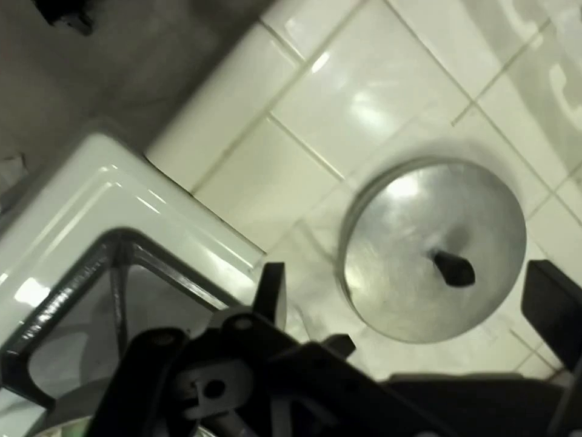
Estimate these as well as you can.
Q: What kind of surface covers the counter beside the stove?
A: The counter is covered with glossy, light-coloured tiles.
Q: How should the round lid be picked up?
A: It should be grasped by the black knob at its centre and lifted gently.
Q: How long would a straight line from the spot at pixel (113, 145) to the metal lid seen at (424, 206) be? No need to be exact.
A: 22 centimeters.
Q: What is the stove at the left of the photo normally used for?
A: It is normally used for heating and cooking food.
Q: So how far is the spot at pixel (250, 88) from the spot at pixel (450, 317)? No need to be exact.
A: 24 centimeters.
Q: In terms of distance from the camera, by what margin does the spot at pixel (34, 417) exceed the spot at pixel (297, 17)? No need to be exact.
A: 7 centimeters.
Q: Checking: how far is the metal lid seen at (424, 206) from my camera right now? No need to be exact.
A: 33 centimeters.
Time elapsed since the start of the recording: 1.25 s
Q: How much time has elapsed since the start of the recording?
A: 1.25 seconds
